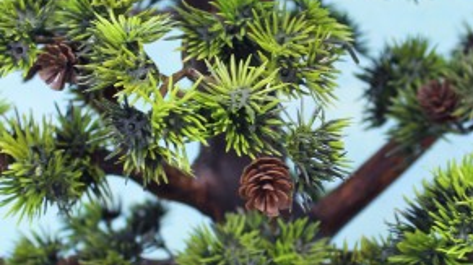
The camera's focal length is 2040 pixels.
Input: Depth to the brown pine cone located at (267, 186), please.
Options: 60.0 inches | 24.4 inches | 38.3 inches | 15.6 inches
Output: 24.4 inches
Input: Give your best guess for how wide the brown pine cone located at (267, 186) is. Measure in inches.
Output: 0.7 inches
